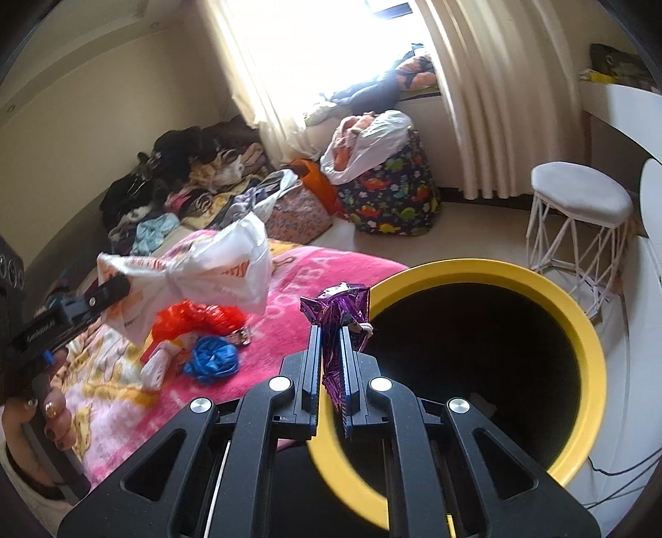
(1) Depth of the crumpled purple wrapper at [337, 310] from the viewer? Use a full sentence.
Solution: The distance from the camera to the crumpled purple wrapper at [337, 310] is 12.6 cm.
(2) How far off is the point at [386, 399] from the blue bag at [211, 358]? Use a full sentence.
Solution: The blue bag at [211, 358] and the point at [386, 399] sit about 28.6 cm from each other.
(3) How far does the blue bag at [211, 358] lie from the point of view of this shot? Use a full sentence.
Solution: In camera coordinates, the blue bag at [211, 358] has a depth of 28.9 cm.
(4) which of the point at [290, 100] and the point at [486, 323] does the camera see from farther away
Use a full sentence.
Solution: Of the point at [290, 100] and the point at [486, 323], the one sitting further away is the point at [290, 100].
(5) Kindly provide the distance between the point at [486, 323] and the crumpled purple wrapper at [337, 310]. Use a full sentence.
Solution: As the crow flies, the point at [486, 323] to the crumpled purple wrapper at [337, 310] is 22.1 cm.
(6) Tell me the distance from the viewpoint to the point at [239, 162]. Use a full sentence.
Solution: From the viewpoint of this photo, the point at [239, 162] is 163.7 cm away.
